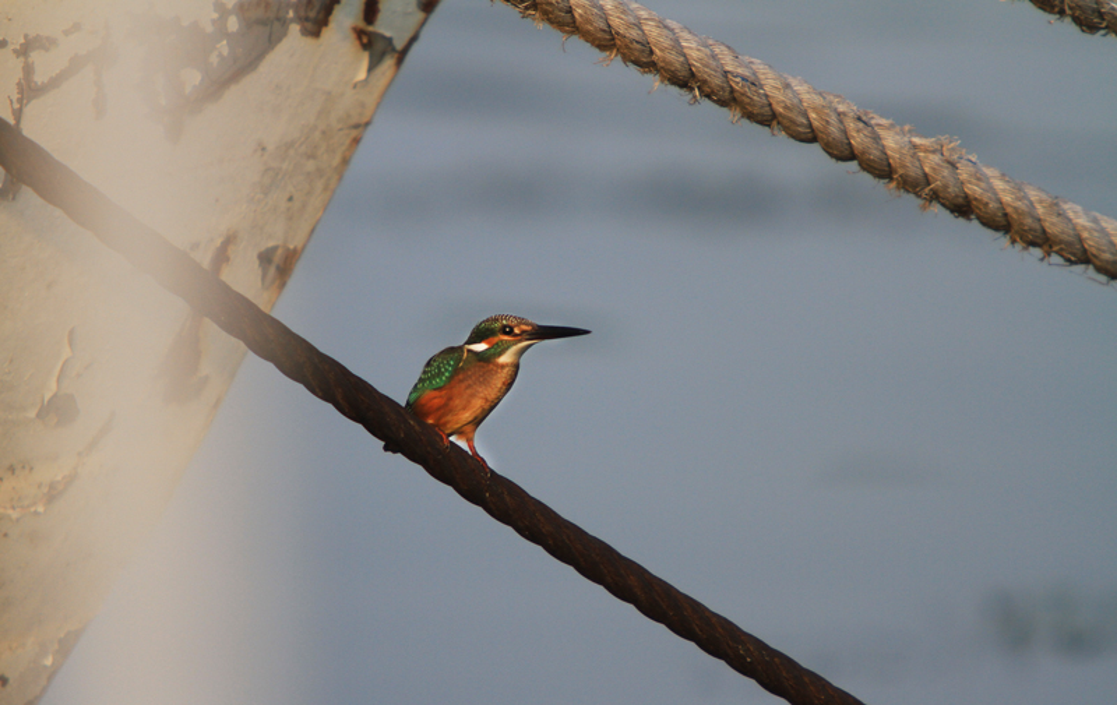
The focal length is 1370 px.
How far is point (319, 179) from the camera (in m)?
0.67
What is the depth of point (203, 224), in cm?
64.3
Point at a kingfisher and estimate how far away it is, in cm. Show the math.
Position in the image: (476, 374)
Edge pixels: (425, 420), (534, 323)
Apparent size = √((534 − 425)² + (420 − 323)²) = 146 px
Actual size ≈ 7.4 cm
Distance = focal length × actual size / apparent size = 1370 × 7.4 / 146 = 69.4 cm
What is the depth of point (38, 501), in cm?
62.8
